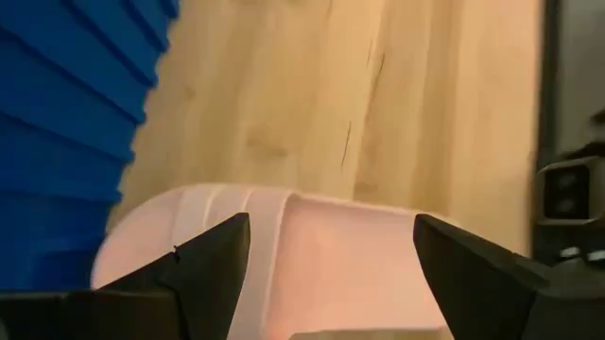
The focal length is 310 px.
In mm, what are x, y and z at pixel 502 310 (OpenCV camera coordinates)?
(43, 30, 65)

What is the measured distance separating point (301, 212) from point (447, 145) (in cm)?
12.5

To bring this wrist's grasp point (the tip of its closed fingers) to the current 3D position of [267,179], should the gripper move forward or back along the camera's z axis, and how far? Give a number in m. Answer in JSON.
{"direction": "forward", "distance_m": 0.115}

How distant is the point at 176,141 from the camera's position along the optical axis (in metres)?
0.23

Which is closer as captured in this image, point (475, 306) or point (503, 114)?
point (475, 306)

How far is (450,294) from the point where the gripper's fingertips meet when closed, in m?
0.04

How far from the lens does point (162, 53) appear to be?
236 mm

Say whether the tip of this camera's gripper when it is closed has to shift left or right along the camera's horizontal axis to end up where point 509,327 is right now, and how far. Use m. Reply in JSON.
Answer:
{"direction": "right", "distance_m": 0.033}

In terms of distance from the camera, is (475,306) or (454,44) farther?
(454,44)

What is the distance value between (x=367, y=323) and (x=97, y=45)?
0.787 feet

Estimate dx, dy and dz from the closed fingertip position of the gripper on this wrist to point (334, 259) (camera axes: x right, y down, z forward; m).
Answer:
(0.011, 0.043, 0.109)

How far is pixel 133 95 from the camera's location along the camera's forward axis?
0.687 feet

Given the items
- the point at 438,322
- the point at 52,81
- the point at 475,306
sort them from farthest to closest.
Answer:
the point at 438,322 → the point at 52,81 → the point at 475,306

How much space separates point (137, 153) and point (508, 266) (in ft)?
0.77

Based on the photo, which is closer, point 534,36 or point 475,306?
point 475,306

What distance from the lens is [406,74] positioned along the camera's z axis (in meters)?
0.24

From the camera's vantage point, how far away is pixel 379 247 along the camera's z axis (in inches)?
8.69

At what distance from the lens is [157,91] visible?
234 millimetres

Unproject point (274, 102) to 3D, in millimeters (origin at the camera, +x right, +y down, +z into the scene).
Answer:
(-24, -55, 237)

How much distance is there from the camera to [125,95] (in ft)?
0.66

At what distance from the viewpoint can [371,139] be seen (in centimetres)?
23.4

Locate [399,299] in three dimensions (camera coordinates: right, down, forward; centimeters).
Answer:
(6.6, 8.9, 21.4)

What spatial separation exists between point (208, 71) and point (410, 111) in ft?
0.53

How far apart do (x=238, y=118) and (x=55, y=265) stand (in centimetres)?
14.5

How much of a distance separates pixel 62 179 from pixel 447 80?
0.27 metres

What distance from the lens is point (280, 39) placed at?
24.2 centimetres

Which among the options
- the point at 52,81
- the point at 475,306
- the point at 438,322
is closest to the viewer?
the point at 475,306
